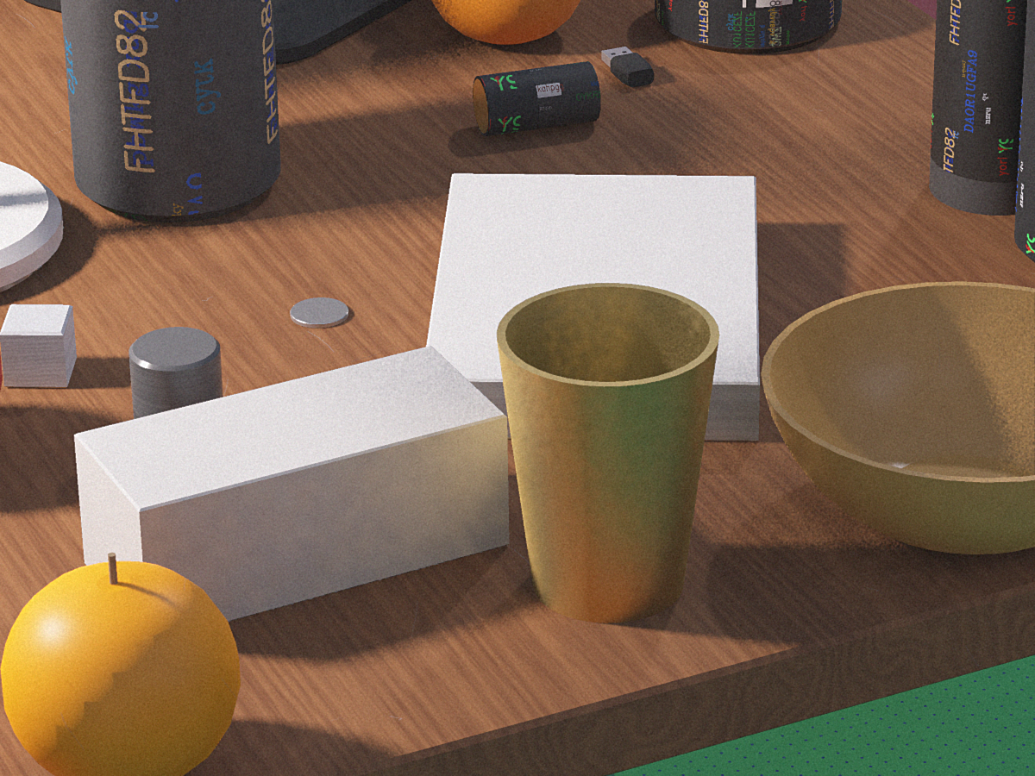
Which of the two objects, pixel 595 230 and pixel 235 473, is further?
pixel 595 230

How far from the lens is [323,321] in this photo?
143.7cm

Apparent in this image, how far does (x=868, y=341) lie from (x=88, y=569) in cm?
33.0

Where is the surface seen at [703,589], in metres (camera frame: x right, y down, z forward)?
(0.063, 0.068, 1.264)

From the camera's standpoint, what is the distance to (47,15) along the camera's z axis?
1714mm

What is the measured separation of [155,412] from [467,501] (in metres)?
0.132

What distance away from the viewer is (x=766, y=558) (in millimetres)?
1281

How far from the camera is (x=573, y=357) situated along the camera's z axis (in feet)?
4.131

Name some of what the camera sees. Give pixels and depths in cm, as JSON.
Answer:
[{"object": "cup", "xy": [608, 441], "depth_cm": 120.3}, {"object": "coin", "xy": [319, 312], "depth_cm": 144.3}]

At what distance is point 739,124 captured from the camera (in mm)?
1597

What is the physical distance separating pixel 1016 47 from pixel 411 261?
25.5cm

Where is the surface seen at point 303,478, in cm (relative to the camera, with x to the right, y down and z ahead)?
(-7.1, 3.0, 123.8)

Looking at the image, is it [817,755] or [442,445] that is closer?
[442,445]

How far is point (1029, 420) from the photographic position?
52.72 inches

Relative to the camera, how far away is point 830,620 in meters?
1.246

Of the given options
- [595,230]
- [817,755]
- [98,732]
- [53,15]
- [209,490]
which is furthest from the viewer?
[817,755]

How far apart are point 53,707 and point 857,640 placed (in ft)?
0.912

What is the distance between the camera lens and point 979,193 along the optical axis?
1512 millimetres
